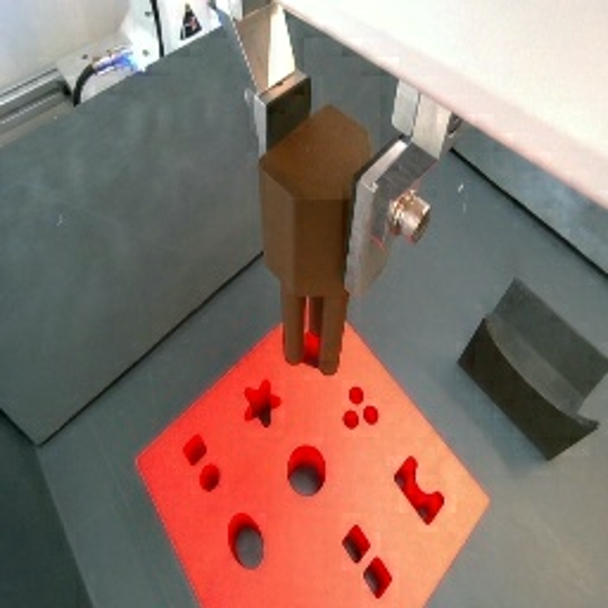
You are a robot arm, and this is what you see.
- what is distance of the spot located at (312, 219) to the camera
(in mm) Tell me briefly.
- About 132 millimeters.
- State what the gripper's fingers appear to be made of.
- They appear to be made of metal.
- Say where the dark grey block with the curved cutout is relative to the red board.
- To the right of the red board
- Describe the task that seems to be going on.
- Inserting a pronged peg into matching holes
